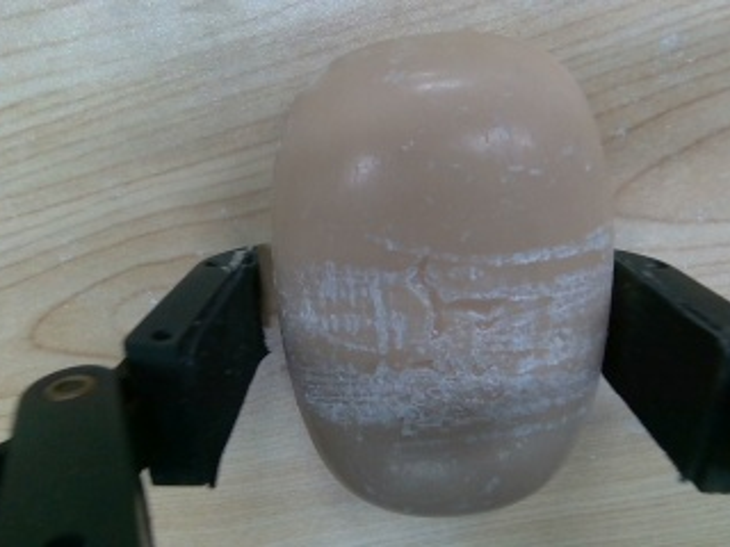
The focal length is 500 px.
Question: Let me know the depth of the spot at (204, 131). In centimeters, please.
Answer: 9.2 centimeters.

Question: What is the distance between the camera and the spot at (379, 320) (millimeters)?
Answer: 64 millimeters.

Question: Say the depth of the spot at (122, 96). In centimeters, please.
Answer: 9.1 centimeters.

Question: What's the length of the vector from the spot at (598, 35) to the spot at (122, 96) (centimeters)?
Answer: 8.6 centimeters.

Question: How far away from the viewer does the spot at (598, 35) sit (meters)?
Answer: 0.084 meters.

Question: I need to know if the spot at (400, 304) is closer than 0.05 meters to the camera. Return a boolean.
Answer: False

